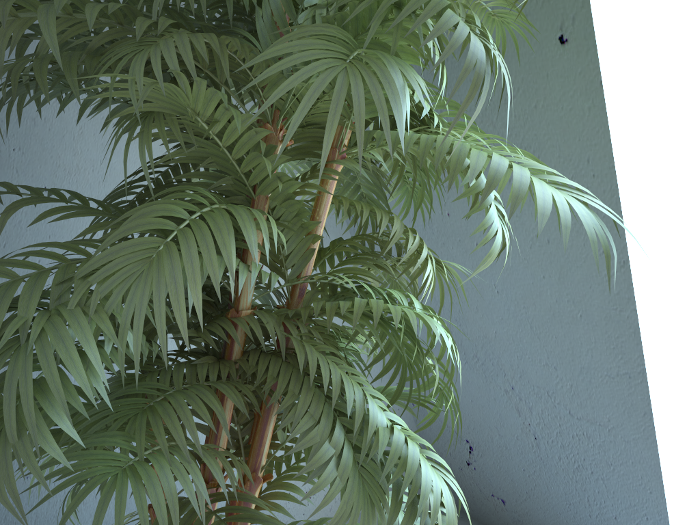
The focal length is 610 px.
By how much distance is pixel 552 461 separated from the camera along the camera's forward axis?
213cm

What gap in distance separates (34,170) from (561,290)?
59.0 inches

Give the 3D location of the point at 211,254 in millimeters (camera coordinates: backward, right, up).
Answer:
(-627, -143, 8)

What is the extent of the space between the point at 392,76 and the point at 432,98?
24.1 inches

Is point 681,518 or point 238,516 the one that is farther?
point 681,518

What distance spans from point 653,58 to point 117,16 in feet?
4.24

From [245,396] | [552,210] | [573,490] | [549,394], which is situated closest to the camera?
[245,396]

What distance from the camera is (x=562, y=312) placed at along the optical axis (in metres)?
1.75

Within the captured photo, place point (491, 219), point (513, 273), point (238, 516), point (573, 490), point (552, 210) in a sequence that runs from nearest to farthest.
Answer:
point (491, 219) → point (238, 516) → point (552, 210) → point (513, 273) → point (573, 490)

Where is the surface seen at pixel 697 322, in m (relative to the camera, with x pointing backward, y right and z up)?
(-1.80, 1.03, -0.18)

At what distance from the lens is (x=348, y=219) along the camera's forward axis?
2.34 metres

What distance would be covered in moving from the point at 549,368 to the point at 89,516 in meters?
1.49

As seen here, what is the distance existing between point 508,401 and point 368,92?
1.62 metres

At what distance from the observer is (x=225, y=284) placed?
2.77 feet

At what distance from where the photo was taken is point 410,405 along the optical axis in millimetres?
2684

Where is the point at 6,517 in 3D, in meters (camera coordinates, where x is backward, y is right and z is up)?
(-1.71, -0.97, -0.72)

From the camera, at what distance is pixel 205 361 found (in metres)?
0.82

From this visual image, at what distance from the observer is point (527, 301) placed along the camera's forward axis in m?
1.83

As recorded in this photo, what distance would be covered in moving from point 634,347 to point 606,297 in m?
0.16

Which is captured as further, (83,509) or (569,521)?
(569,521)

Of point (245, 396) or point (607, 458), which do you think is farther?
point (607, 458)

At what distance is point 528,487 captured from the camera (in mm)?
2309

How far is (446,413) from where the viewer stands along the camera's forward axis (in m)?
1.05
